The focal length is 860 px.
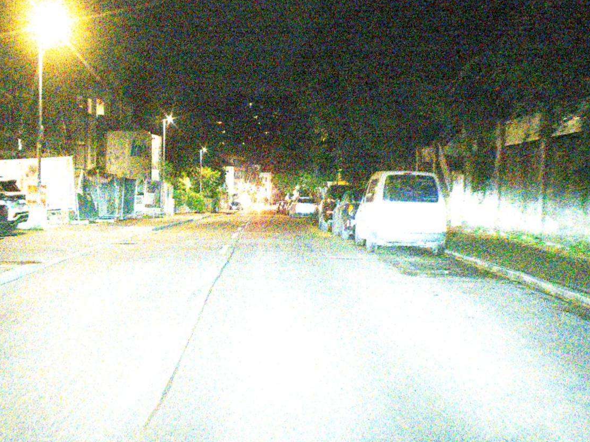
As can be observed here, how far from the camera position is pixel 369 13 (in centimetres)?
2609

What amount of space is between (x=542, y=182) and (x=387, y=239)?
3929mm

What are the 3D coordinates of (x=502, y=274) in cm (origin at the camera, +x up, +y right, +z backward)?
(-86, 348, -1456)

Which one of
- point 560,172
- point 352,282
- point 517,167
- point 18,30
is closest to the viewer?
point 352,282

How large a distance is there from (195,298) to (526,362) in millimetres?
4966

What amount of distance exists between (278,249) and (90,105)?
45268mm

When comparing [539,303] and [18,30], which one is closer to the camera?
[539,303]

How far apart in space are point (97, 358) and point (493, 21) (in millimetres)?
18058

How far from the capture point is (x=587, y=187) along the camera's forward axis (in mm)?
17034

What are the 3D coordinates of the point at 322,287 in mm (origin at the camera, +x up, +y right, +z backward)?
(-882, 385, -12075)

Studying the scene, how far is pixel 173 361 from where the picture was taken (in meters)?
7.16

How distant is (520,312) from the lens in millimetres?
10211

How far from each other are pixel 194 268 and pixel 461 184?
17.0 metres

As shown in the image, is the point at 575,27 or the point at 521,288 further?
the point at 575,27

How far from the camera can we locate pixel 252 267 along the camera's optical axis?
581 inches

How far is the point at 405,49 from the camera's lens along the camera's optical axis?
95.7 ft

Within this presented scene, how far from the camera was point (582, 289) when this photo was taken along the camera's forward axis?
11.7 meters

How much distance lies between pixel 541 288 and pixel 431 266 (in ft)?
10.3

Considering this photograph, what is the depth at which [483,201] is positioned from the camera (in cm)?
2567

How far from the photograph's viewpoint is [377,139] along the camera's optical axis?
127 ft

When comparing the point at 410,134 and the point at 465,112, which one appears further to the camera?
the point at 410,134

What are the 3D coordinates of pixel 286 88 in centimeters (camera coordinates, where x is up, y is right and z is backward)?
(1057, -72, -7136)

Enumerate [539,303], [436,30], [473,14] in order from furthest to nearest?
[436,30]
[473,14]
[539,303]
